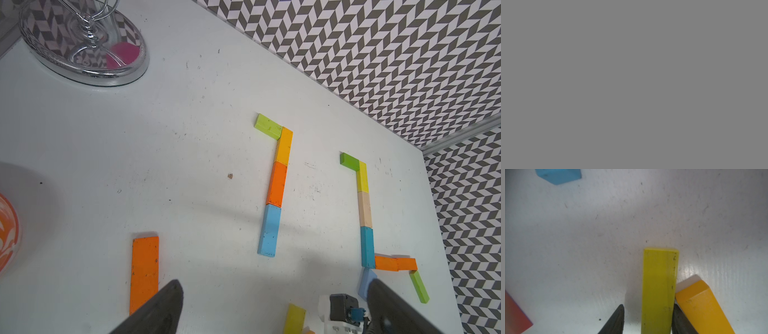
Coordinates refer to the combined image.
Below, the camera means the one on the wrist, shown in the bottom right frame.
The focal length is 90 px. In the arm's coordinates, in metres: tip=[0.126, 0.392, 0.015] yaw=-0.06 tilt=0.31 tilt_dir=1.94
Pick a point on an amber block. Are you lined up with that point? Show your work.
Amber block: pixel (701, 304)
Where the gripper would land: (646, 307)
Offset right in the picture ≈ 0.046 m
Offset up in the picture ≈ 0.016 m
Picture right, in the arm's axes = (cos(yaw), sin(yaw)) = (cos(-0.06), sin(-0.06)) = (0.998, -0.060)
Picture up, in the arm's axes = (-sin(yaw), cos(yaw)) = (0.060, 0.998)
Move = offset right × picture right + offset up × picture up = 0.046 × (0.998, -0.060) + 0.016 × (0.060, 0.998) = (0.047, 0.013) m
Goal = tip + move = (0.126, 0.392) + (0.047, 0.013) = (0.173, 0.405) m
Distance to move = √(0.047² + 0.013²) = 0.049 m
Lined up (within 0.02 m)? 0.049 ≥ 0.02, so no
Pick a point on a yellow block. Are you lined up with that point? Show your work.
Yellow block: pixel (659, 283)
Where the gripper would land: (646, 307)
Offset right in the picture ≈ 0.011 m
Offset up in the picture ≈ 0.034 m
Picture right, in the arm's axes = (cos(yaw), sin(yaw)) = (cos(-0.06), sin(-0.06)) = (0.998, -0.060)
Picture up, in the arm's axes = (-sin(yaw), cos(yaw)) = (0.060, 0.998)
Move = offset right × picture right + offset up × picture up = 0.011 × (0.998, -0.060) + 0.034 × (0.060, 0.998) = (0.013, 0.033) m
Goal = tip + move = (0.126, 0.392) + (0.013, 0.033) = (0.139, 0.425) m
Distance to move = √(0.013² + 0.033²) = 0.035 m
Lined up (within 0.02 m)? 0.035 ≥ 0.02, so no
